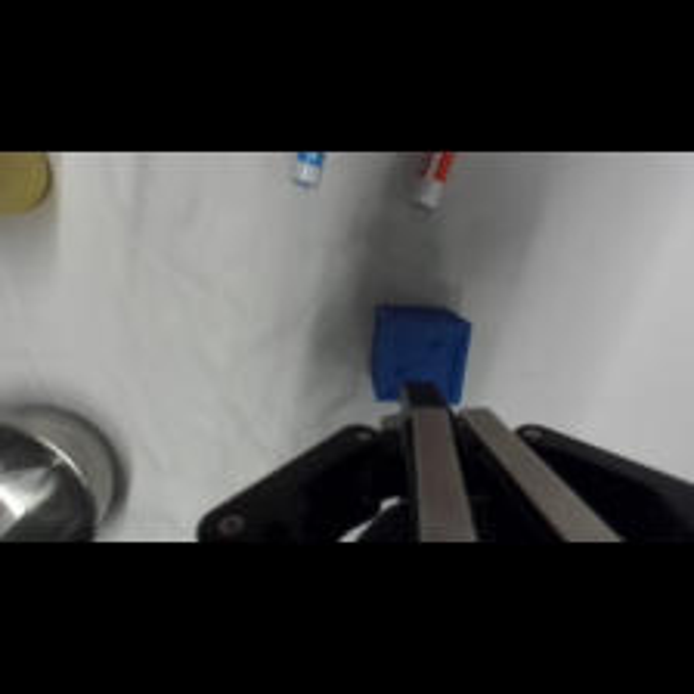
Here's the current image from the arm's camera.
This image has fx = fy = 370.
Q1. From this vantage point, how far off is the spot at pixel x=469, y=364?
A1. It's 0.290 m away.

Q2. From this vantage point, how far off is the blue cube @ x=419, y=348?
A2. It's 0.232 m away.

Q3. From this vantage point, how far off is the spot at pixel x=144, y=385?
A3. It's 0.287 m away.

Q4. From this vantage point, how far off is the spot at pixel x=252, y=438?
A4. It's 0.302 m away.

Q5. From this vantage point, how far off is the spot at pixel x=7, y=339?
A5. It's 0.274 m away.

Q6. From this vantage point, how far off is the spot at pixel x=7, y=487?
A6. It's 0.306 m away.

